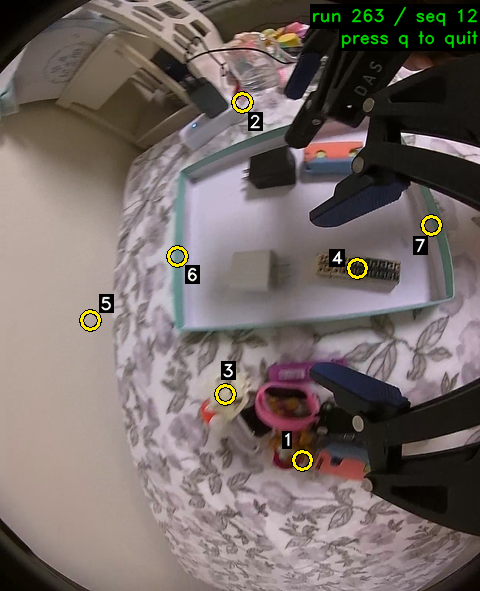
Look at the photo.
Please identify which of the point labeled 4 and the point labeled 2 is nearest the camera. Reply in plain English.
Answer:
It's the point labeled 4.
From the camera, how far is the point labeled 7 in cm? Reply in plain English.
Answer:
Somewhere near 16.0 cm.
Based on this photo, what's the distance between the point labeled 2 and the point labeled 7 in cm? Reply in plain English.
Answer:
The distance is about 36.3 cm.
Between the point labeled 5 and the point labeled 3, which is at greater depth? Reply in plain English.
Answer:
The point labeled 5 sits farther back.
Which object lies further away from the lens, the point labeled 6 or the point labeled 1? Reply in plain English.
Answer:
The point labeled 6 is the farther one.
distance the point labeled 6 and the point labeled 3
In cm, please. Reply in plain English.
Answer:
Straight line: 17.7 cm.
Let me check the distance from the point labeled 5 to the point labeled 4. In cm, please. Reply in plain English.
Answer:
Approximately 44.1 cm.
